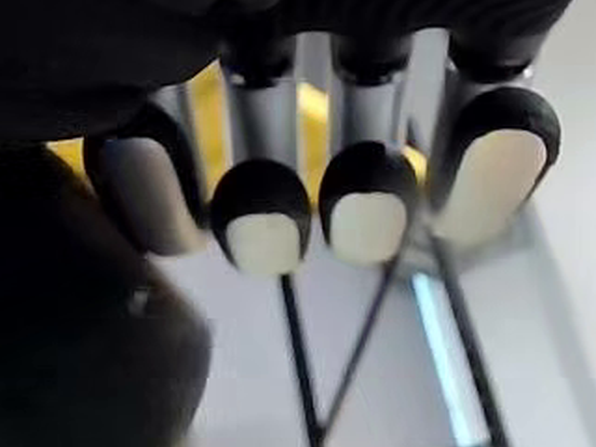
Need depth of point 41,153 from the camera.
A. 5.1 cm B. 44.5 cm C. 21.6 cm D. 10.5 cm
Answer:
D.
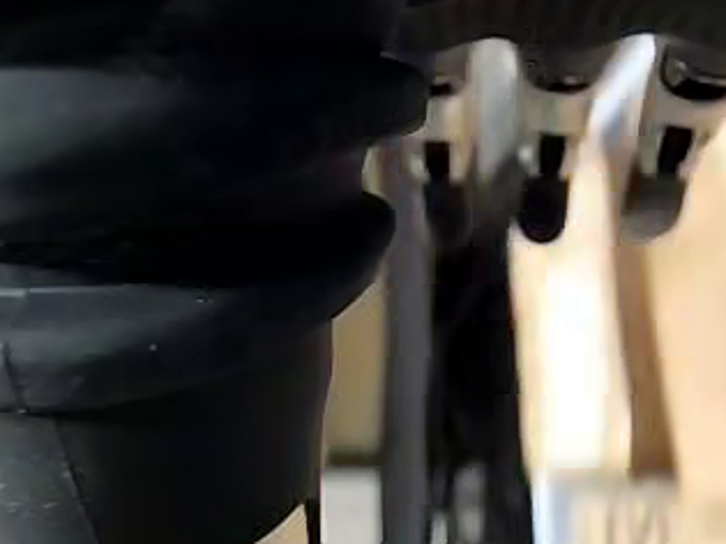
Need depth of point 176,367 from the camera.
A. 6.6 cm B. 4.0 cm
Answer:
A.
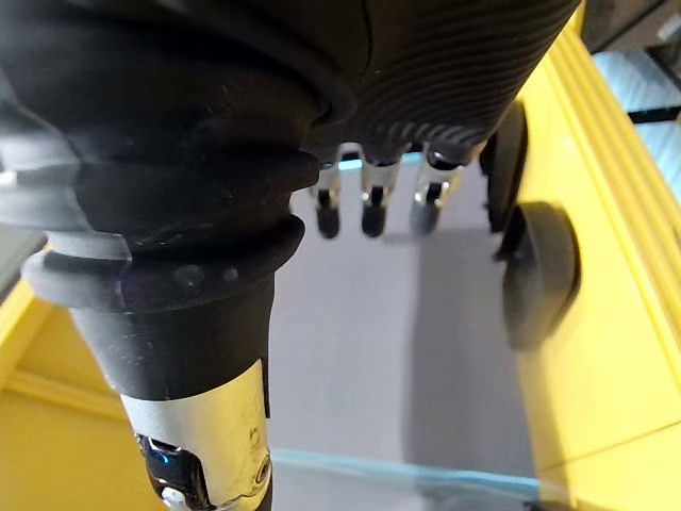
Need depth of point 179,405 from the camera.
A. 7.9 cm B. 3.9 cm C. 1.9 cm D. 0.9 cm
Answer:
A.
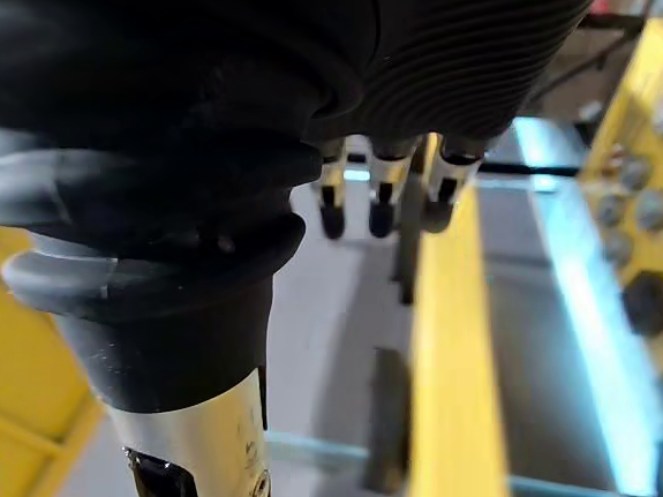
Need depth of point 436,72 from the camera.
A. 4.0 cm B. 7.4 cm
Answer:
B.
